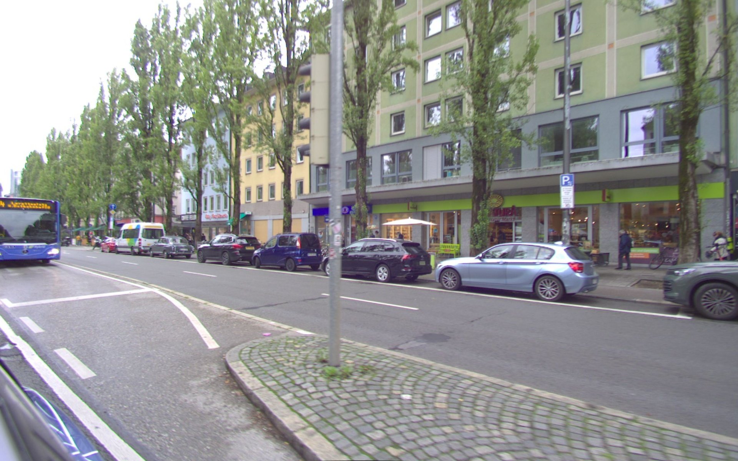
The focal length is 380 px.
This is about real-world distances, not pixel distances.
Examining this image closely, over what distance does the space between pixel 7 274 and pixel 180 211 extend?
49.9 metres

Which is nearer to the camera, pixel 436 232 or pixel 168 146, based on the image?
pixel 436 232

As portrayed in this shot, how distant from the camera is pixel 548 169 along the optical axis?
17881mm

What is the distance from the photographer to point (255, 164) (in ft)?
130

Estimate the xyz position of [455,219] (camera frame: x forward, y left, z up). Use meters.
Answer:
(23.33, -5.62, 0.56)

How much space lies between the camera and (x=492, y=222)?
1614 cm

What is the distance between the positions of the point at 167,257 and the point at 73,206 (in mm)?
51511

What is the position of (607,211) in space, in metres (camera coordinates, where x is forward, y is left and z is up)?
(17.84, -11.34, 0.81)

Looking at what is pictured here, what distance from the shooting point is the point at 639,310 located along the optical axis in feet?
26.2

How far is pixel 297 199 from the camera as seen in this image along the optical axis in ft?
113

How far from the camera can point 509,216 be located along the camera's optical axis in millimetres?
20762

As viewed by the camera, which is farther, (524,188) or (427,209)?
(427,209)

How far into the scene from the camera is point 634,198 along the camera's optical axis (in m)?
17.1

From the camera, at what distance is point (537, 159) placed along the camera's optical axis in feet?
65.8

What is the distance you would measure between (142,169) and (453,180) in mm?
36319

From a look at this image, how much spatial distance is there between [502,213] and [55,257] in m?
22.1

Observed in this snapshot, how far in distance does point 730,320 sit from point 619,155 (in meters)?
12.5

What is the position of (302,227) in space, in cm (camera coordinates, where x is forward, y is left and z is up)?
(3379, 537, 16)

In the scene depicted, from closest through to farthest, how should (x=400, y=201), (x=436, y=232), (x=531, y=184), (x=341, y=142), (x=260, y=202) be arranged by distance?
(x=341, y=142)
(x=531, y=184)
(x=436, y=232)
(x=400, y=201)
(x=260, y=202)

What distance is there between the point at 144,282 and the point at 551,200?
18.4 meters

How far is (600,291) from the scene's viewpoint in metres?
9.93

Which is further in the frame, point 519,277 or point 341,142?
point 519,277

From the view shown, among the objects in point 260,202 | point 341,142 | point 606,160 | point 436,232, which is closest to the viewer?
point 341,142
